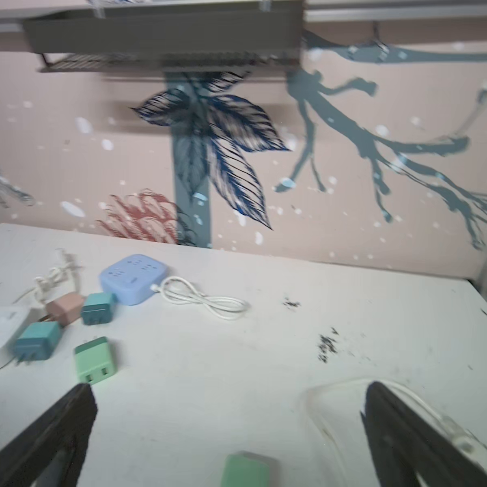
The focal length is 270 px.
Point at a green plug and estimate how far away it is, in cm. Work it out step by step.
Position in the image: (246, 470)
Edges: (223, 470), (268, 470)
Size in pixels = 268 - 223 = 45 px
True size ≈ 4.0 cm
Depth = focal length * true size / size in pixels = 270 * 4.0 / 45 = 24.0 cm
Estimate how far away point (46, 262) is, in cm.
57.3
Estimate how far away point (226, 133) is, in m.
0.554
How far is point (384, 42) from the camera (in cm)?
43.9
